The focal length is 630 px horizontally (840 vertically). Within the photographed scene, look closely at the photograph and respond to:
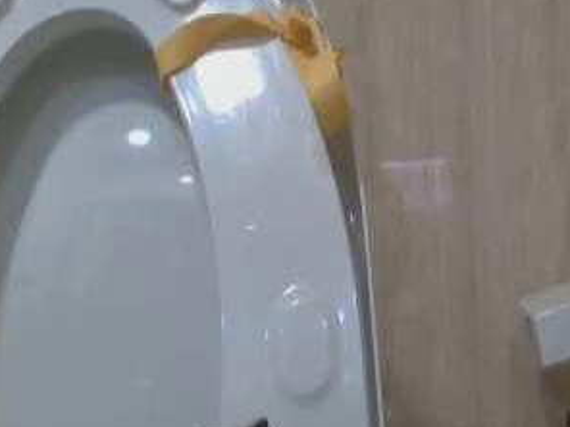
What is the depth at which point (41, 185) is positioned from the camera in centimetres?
46.1

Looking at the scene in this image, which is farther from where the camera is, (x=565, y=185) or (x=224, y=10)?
(x=565, y=185)

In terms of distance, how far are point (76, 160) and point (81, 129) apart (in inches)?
0.66

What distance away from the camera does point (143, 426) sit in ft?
1.352

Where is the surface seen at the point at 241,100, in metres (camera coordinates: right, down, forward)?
(-0.024, -0.050, 0.386)

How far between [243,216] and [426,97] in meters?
0.362

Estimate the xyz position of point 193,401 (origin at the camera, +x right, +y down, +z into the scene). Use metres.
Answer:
(-0.055, 0.088, 0.404)

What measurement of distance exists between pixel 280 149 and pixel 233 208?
36 millimetres

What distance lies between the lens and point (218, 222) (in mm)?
366

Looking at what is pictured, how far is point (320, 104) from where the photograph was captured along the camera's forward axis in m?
0.343

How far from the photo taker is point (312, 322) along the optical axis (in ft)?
1.053

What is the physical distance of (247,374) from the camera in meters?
0.326

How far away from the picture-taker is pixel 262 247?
0.349 m

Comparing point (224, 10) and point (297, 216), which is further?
point (224, 10)

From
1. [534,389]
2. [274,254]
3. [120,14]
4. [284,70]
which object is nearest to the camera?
[274,254]

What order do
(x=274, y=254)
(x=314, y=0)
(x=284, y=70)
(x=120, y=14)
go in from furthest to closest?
(x=314, y=0) > (x=120, y=14) > (x=284, y=70) > (x=274, y=254)

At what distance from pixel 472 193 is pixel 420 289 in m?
0.095

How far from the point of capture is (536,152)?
2.081ft

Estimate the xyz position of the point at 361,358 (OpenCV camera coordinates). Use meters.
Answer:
(0.038, 0.054, 0.305)

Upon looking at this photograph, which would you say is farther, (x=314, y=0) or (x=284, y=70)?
(x=314, y=0)

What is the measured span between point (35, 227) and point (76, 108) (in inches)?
2.62

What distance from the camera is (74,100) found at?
464 mm

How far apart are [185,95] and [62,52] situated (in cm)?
10.8
